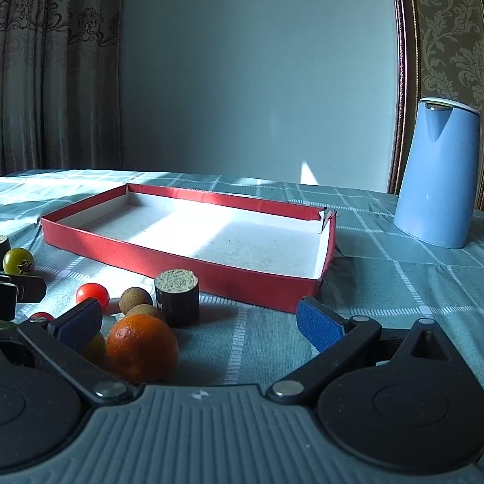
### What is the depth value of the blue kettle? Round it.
It's 36 centimeters away.

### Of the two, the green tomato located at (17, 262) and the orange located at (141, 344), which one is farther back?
My answer is the green tomato.

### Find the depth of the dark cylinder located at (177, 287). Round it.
Approximately 22 centimeters.

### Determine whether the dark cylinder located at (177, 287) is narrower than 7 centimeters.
Yes

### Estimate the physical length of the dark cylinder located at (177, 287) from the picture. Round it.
Looks like 5 centimeters.

